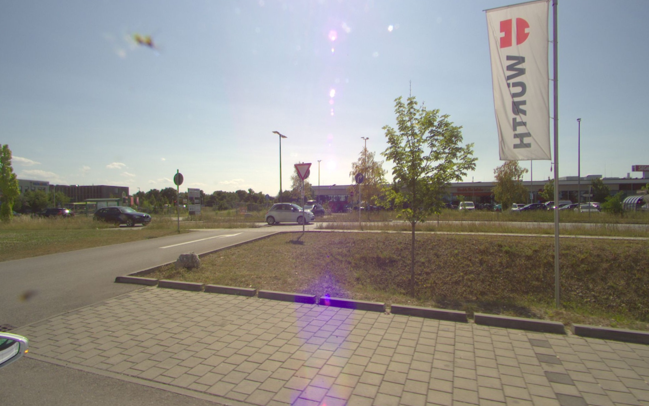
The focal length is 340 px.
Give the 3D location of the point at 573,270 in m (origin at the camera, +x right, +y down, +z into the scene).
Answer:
(7.26, 1.89, 9.72)

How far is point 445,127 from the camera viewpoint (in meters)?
8.32

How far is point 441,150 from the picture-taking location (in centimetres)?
874

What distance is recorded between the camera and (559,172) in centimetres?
840

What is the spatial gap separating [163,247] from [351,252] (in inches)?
248

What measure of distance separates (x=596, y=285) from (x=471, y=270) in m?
3.15

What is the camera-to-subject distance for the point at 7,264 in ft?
27.4

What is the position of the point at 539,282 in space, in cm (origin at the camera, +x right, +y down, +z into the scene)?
(625, 221, 970)

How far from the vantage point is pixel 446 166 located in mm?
9214

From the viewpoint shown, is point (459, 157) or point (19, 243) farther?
point (19, 243)

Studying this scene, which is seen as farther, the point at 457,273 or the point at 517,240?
the point at 517,240

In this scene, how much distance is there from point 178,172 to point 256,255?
29.9 feet

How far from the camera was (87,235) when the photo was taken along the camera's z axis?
14201mm

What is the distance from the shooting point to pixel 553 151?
8.66 meters

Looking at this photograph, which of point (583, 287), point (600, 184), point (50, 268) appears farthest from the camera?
point (600, 184)

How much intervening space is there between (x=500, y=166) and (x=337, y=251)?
96.0 feet

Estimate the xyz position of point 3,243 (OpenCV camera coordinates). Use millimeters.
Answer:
(-11182, 1338, 11717)

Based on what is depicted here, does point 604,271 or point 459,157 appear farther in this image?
point 604,271

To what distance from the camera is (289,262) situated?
8660 millimetres

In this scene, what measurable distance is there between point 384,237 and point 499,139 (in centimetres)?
512

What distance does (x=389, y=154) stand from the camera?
9107mm

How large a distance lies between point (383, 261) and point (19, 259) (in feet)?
34.1

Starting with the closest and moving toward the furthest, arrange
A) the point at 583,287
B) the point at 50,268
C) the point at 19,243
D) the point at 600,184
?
1. the point at 50,268
2. the point at 583,287
3. the point at 19,243
4. the point at 600,184
